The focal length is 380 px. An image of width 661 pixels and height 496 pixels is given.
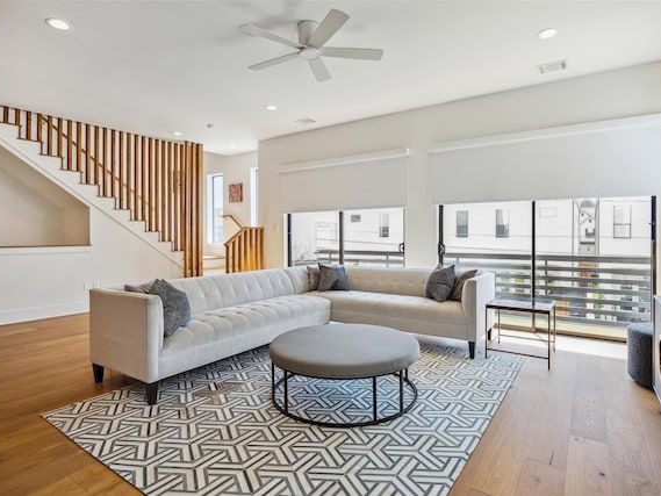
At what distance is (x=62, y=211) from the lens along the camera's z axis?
259 inches

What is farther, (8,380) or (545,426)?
(8,380)

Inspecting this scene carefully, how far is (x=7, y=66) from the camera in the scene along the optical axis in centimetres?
394

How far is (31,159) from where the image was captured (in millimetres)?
5399

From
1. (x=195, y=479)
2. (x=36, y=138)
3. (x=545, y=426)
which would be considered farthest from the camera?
(x=36, y=138)

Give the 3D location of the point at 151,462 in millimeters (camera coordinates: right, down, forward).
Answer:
(-927, 1118, 1993)

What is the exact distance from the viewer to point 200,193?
7.26 metres

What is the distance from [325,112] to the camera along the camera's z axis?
530 cm

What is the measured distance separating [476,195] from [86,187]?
5.74 meters

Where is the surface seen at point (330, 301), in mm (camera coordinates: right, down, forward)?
(6, 615, 4339)

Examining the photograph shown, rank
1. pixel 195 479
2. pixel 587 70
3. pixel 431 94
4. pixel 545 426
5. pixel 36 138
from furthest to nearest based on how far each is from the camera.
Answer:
pixel 36 138 → pixel 431 94 → pixel 587 70 → pixel 545 426 → pixel 195 479

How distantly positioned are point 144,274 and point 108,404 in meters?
4.39

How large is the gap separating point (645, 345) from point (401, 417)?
2019 mm

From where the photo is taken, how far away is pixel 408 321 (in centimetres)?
385

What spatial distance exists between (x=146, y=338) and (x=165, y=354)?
189 mm

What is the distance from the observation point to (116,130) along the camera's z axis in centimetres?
632

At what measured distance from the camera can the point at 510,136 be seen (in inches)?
172

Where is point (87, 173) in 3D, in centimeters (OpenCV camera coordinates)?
(-377, -116, 600)

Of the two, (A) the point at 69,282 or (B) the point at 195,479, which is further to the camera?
(A) the point at 69,282

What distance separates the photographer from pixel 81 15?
9.83 ft

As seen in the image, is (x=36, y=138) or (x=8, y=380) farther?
(x=36, y=138)

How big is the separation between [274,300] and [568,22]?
11.9 ft

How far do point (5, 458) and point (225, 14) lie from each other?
10.5ft
